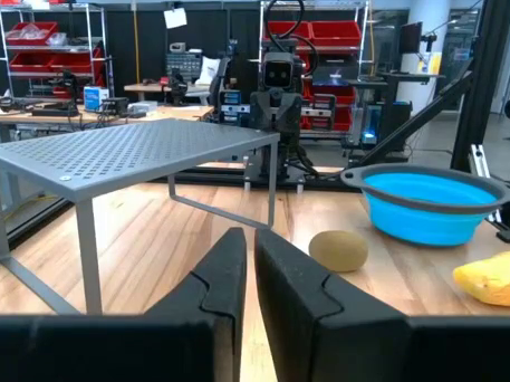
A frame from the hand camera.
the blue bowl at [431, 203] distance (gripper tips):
0.439 m.
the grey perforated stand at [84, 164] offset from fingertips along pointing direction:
0.249 m.
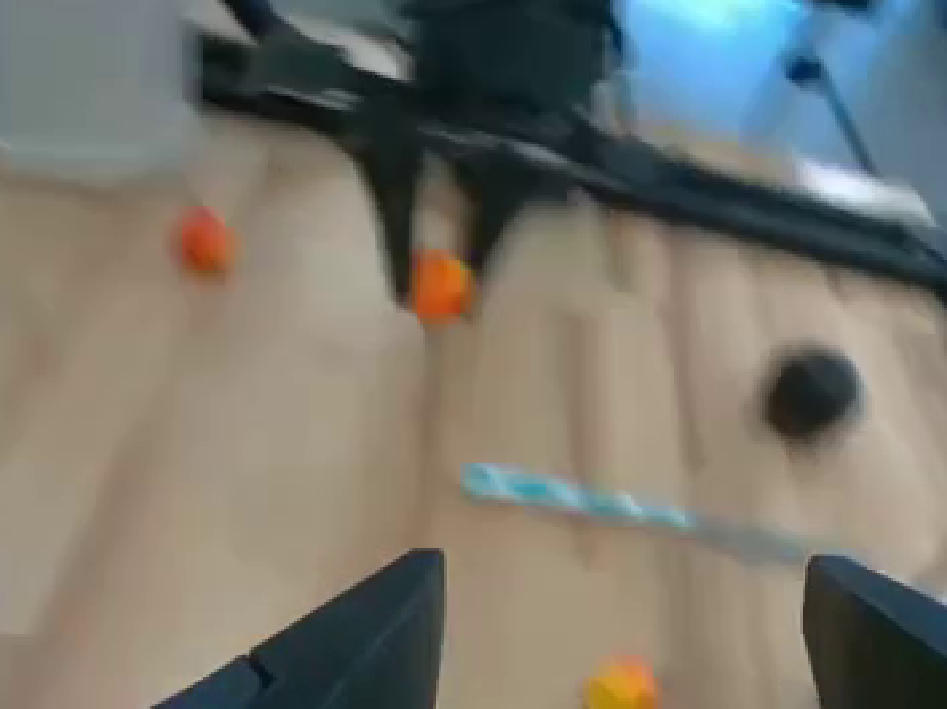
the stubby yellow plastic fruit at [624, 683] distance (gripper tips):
0.252 m.
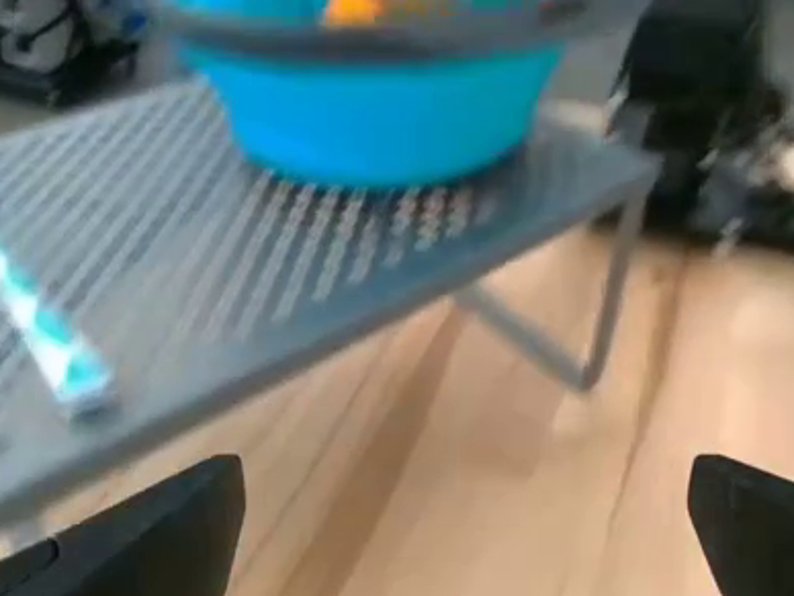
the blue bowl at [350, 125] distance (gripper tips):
0.172 m.
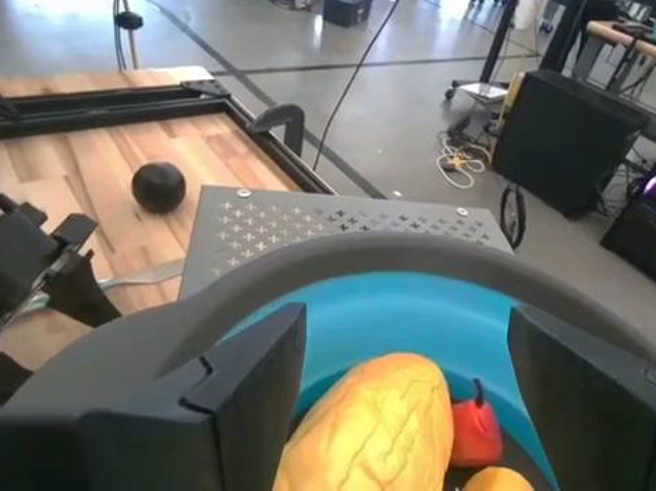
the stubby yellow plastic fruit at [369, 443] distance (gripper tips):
0.063 m.
